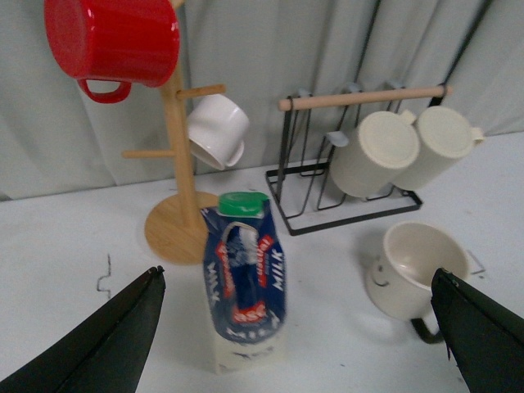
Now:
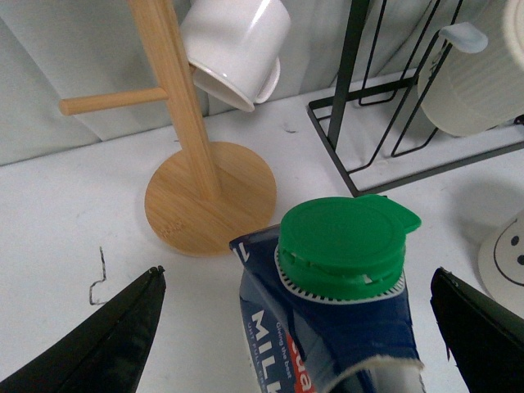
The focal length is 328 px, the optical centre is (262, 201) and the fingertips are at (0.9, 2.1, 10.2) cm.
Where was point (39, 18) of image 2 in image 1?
[106, 108]
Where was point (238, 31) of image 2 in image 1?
[219, 124]
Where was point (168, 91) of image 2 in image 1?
[175, 152]
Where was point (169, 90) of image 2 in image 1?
[176, 152]
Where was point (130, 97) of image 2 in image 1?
[156, 155]
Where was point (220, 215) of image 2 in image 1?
[196, 238]
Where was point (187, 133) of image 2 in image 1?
[182, 181]
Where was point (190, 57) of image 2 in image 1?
[190, 136]
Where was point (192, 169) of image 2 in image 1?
[182, 206]
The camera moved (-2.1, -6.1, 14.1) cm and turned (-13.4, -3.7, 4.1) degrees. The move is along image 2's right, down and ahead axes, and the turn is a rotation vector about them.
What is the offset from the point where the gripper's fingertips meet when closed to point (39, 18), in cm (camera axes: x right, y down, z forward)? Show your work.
In image 1: (106, 108)
Lens distortion: small
Without the rotation = (106, 108) rotated by (13.4, 3.7, -4.1) degrees = (108, 34)
Parallax in x = 108 − 39 = 69 px
Pixels from centre = 108 − 262 = -154 px
Depth = (focal length × move right − pixels from centre × move ahead) / parallax = (328 × (-2.1) − (-154) × 14.1) / 69 = (-688.8 − (-2171.4)) / 69 = 1482.6 / 69 = 21.5 cm
Right of the camera ≈ -14.8 cm
Down from the camera ≈ -12.2 cm
From the fingertips = (right, down, depth) − fingertips = (-14.8, -12.2, 21.5) − (0.9, 2.1, 10.2) = (-15.7, -14.3, 11.3) cm
Between the fingers? no
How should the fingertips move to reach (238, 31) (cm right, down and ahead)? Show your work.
In image 1: (219, 124)
Lens distortion: small, but the point shifts too little to triangulate reliably
Depth ≈ 20.0 cm
Right of the camera = (x − centre x) × depth / focal length = (238 − 262) × 20.0 / 328 = -1.5 cm
Down from the camera = (y − centre y) × depth / focal length = (31 − 201) × 20.0 / 328 = -10.4 cm
From the fingertips = (right, down, depth) − fingertips = (-1.5, -10.4, 20.0) − (0.9, 2.1, 10.2) = (-2.4, -12.5, 9.8) cm
Between the fingers? no
